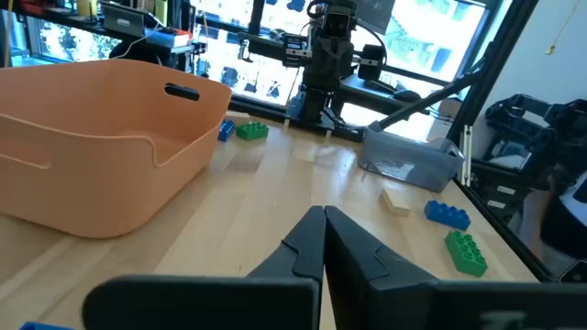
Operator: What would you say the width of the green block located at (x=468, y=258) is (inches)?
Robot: 1.5
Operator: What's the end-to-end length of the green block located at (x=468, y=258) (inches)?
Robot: 2.6
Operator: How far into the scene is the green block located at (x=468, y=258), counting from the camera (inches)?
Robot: 14.9
